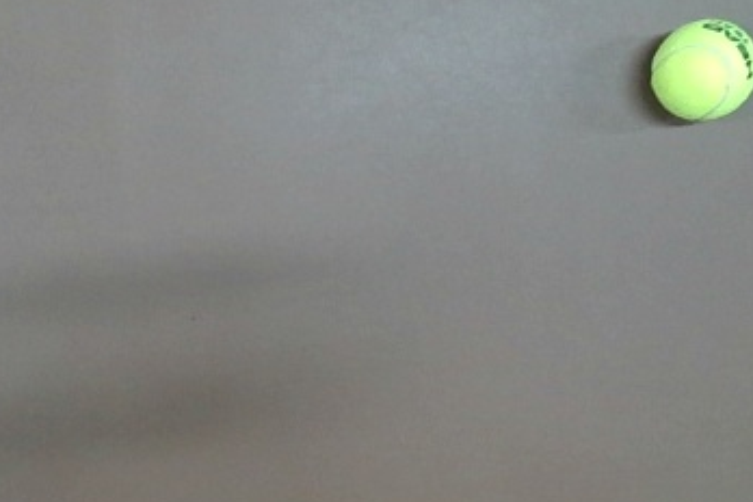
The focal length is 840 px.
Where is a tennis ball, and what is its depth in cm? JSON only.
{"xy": [708, 57], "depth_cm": 53.7}
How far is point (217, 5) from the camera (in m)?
0.59
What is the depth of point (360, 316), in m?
0.63
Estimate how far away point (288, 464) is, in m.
0.65
